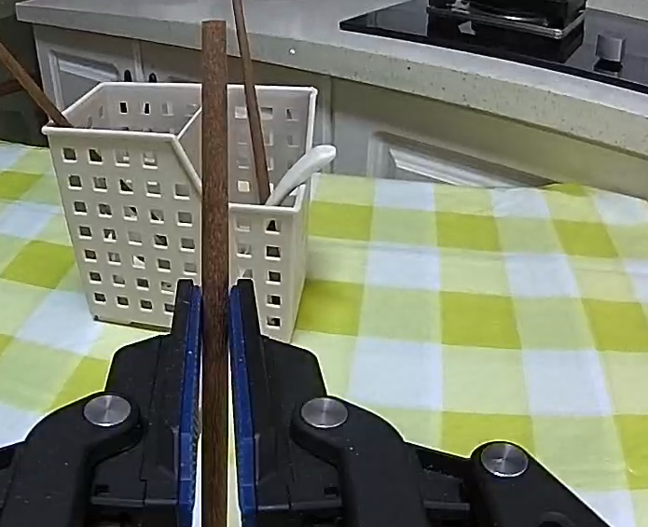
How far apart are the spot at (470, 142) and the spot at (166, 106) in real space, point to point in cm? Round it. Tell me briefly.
Roughly 38 cm in a straight line.
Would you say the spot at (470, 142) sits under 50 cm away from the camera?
No.
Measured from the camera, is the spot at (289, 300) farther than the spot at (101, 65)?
No.
